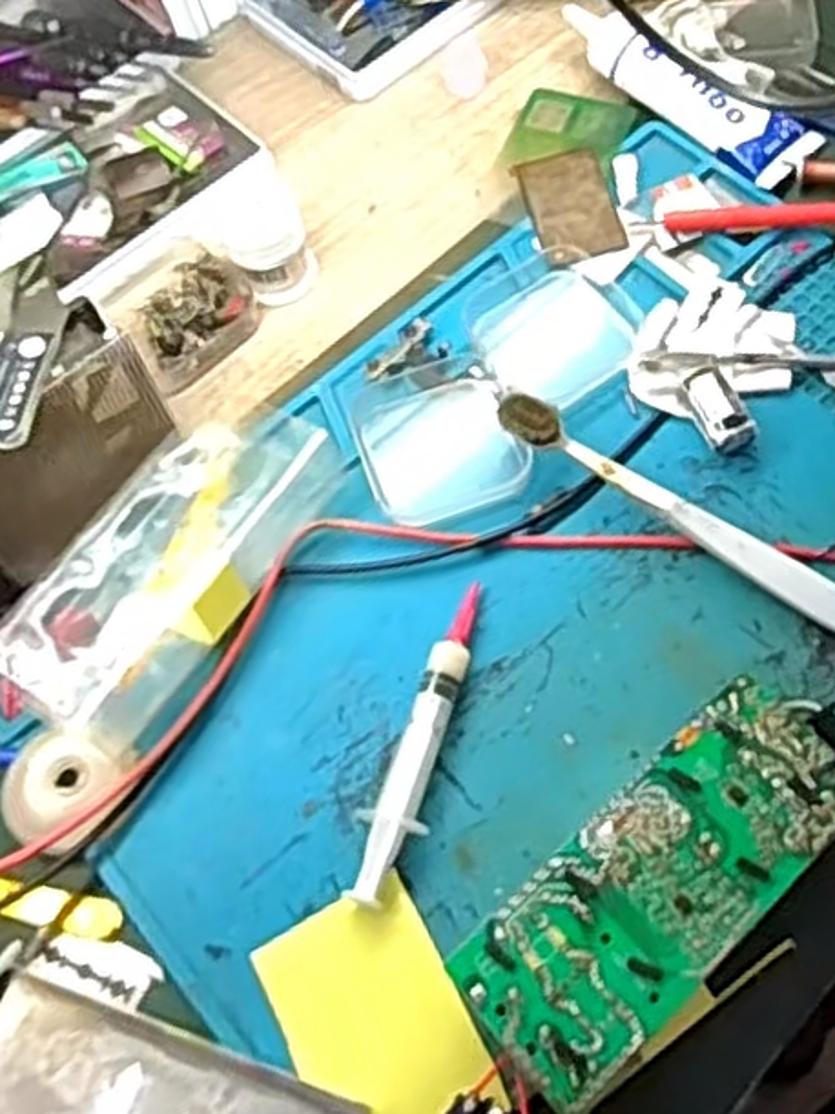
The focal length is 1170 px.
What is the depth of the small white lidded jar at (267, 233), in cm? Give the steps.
Edge pixels: (245, 183), (286, 305)
Actual span ≈ 5.6 cm
Span in pixels = √((286 − 245)² + (305 − 183)²) = 129 px
Distance = focal length × actual span ÷ span in pixels = 1170 × 5.6 ÷ 129 = 50.8 cm
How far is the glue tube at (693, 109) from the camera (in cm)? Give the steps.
Edge pixels: (562, 12), (811, 156)
Actual span ≈ 13.6 cm
Span in pixels = √((811 − 562)² + (156 − 12)²) = 288 px
Distance = focal length × actual span ÷ span in pixels = 1170 × 13.6 ÷ 288 = 55.2 cm
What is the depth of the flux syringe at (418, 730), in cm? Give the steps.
Edge pixels: (481, 587), (356, 905)
Actual span ≈ 11.8 cm
Span in pixels = √((481 − 356)² + (905 − 587)²) = 342 px
Distance = focal length × actual span ÷ span in pixels = 1170 × 11.8 ÷ 342 = 40.4 cm
